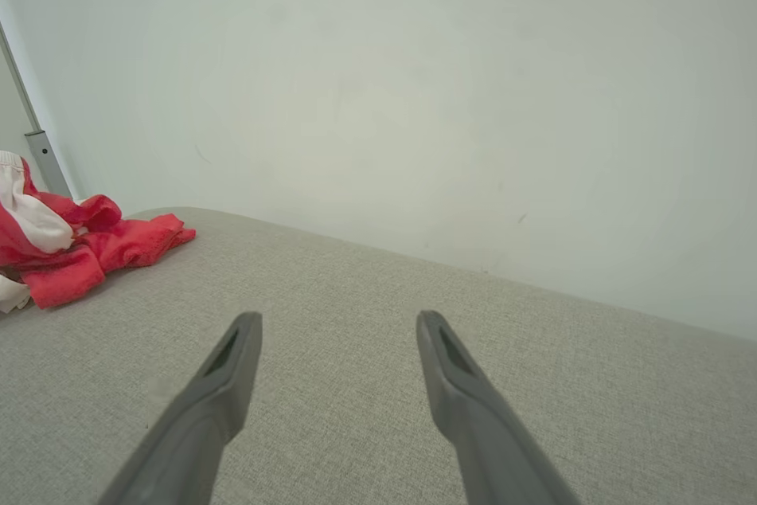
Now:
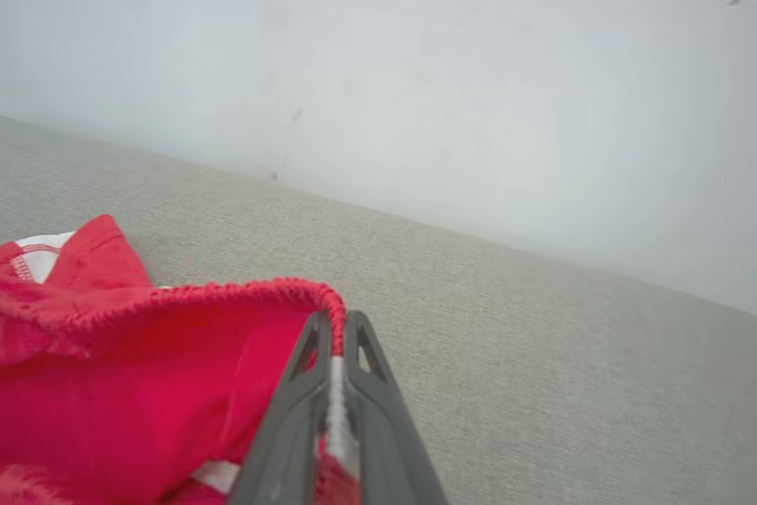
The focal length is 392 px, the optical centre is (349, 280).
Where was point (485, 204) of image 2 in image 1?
[746, 307]
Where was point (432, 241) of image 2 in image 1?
[735, 350]
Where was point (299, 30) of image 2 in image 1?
[537, 143]
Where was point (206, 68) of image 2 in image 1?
[436, 179]
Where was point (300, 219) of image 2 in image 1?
[579, 320]
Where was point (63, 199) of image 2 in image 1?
[360, 293]
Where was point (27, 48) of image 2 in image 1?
[280, 169]
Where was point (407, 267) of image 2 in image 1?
[729, 379]
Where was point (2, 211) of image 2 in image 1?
[317, 301]
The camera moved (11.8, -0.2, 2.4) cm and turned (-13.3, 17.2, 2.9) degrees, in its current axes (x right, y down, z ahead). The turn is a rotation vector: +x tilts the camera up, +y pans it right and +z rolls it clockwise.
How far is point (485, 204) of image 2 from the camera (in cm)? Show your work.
In image 1: (746, 307)
Lens distortion: too large to triangulate
Depth by eye: about 46.3 cm
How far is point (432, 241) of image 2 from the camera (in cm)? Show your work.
In image 1: (735, 350)
Lens distortion: too large to triangulate
Depth by eye: about 31.8 cm
